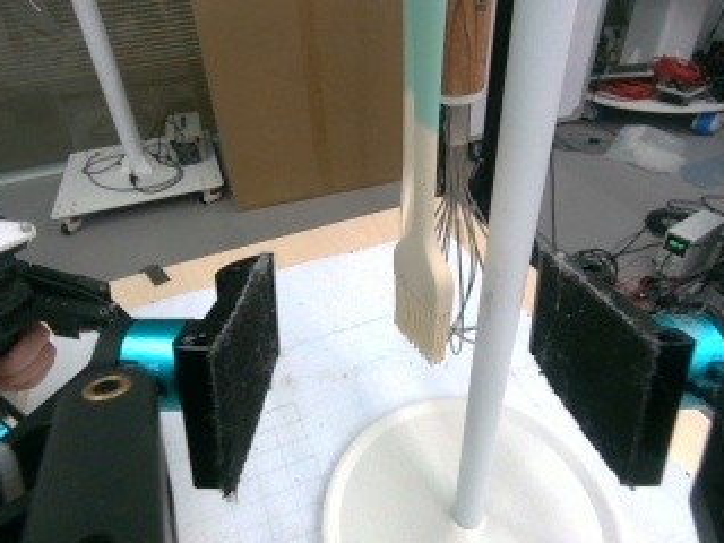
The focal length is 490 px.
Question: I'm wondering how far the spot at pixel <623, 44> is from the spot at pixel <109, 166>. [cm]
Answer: 281.8 centimeters

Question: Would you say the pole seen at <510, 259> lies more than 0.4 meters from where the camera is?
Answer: No

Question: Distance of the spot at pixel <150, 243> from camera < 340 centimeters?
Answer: Yes

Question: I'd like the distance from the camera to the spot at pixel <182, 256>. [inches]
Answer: 70.5 inches

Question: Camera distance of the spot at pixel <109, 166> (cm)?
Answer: 221.3 centimeters

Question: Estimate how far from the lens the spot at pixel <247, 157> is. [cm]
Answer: 191.4 centimeters

